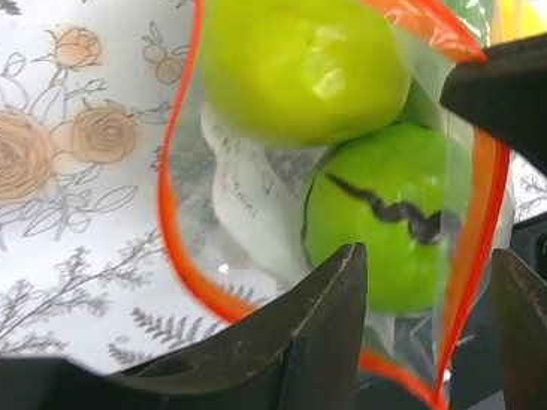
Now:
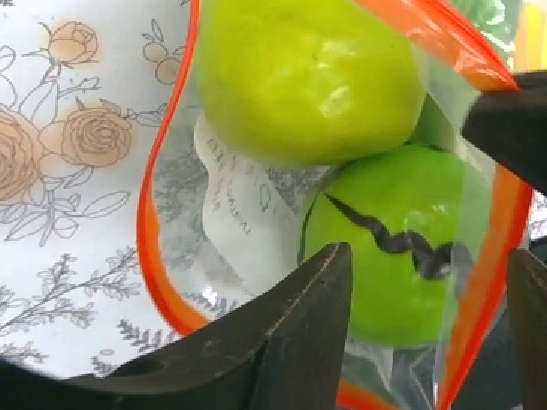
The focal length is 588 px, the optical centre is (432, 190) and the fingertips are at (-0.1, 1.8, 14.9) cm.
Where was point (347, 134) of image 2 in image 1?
[342, 114]
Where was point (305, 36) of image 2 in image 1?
[299, 23]
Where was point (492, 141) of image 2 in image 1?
[467, 107]
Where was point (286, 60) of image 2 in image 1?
[283, 46]
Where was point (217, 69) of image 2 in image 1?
[221, 57]
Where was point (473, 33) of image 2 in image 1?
[445, 12]
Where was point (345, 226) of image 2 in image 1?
[345, 201]
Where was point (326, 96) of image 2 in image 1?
[321, 77]
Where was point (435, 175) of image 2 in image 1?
[423, 151]
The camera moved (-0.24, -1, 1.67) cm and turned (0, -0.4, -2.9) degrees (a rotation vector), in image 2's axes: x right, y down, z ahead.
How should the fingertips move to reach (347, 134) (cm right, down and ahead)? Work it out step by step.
In image 1: (342, 114)
Lens distortion: small
Without the rotation = (342, 114) rotated by (0, 0.4, 2.9) degrees = (350, 110)
Shift in y = 110 - 134 = -24 px
Pixels from centre = 110 - 190 = -80 px
Depth = (focal length · move down - pixels from centre · move ahead) / shift = (588 · (-1) - (-80) · 1.67) / (-24) = (-588 - (-133.6)) / (-24) = -454.4 / (-24) = 18.9 cm
Right of the camera = (x - centre x) · depth / focal length = (347 - 432) · 18.9 / 588 = -2.7 cm
Down from the camera = (y - centre y) · depth / focal length = (134 - 190) · 18.9 / 588 = -1.8 cm
From the fingertips = (right, down, depth) - fingertips = (-2.7, -1.8, 18.9) - (-0.1, 1.8, 14.9) = (-2.6, -3.6, 4.0) cm
Would the fingertips close on that exact spot? no
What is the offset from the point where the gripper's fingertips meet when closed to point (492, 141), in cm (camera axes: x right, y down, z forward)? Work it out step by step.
In image 1: (467, 107)
Lens distortion: small
Without the rotation = (467, 107) rotated by (0, 0.4, 2.9) degrees = (475, 109)
Shift in y = 109 - 141 = -32 px
Pixels from centre = 109 - 190 = -81 px
Depth = (focal length · move down - pixels from centre · move ahead) / shift = (588 · (-1) - (-81) · 1.67) / (-32) = (-588 - (-135.27)) / (-32) = -452.73 / (-32) = 14.1 cm
Right of the camera = (x - centre x) · depth / focal length = (492 - 432) · 14.1 / 588 = 1.4 cm
Down from the camera = (y - centre y) · depth / focal length = (141 - 190) · 14.1 / 588 = -1.2 cm
From the fingertips = (right, down, depth) - fingertips = (1.4, -1.2, 14.1) - (-0.1, 1.8, 14.9) = (1.5, -3.0, -0.8) cm
Would the fingertips close on that exact spot? no
